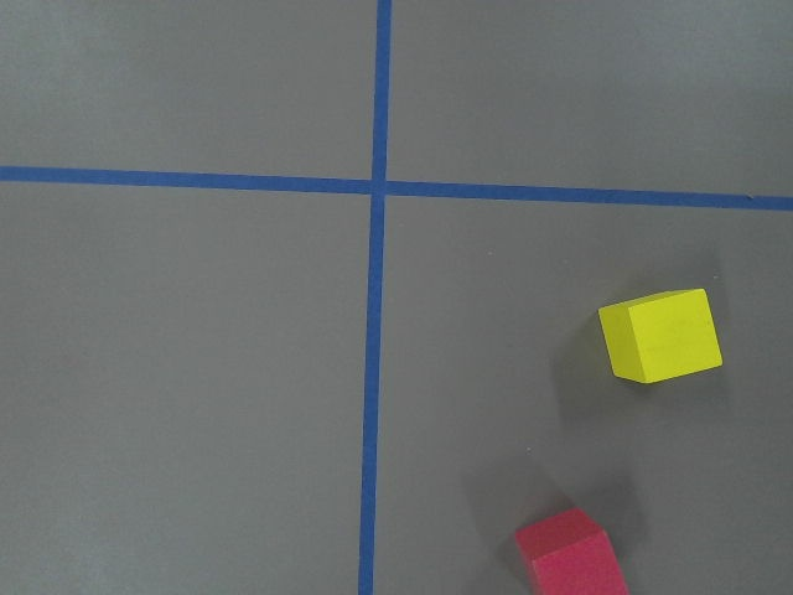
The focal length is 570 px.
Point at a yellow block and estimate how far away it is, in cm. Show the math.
Position in the image: (659, 334)
Edges: (609, 349), (712, 323)
Apparent size = √((712 - 609)² + (349 - 323)²) = 106 px
Physical size ≈ 6.5 cm
Distance from the camera = focal length × physical size / apparent size = 570 × 6.5 / 106 = 35.0 cm
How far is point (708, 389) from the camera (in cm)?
40.6
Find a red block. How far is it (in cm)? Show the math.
Position in the image: (568, 554)
Edges: (529, 576), (611, 547)
Apparent size = √((611 - 529)² + (576 - 547)²) = 87 px
Physical size ≈ 5.3 cm
Distance from the camera = focal length × physical size / apparent size = 570 × 5.3 / 87 = 34.7 cm
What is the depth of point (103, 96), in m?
0.393
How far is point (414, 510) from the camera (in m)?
0.395
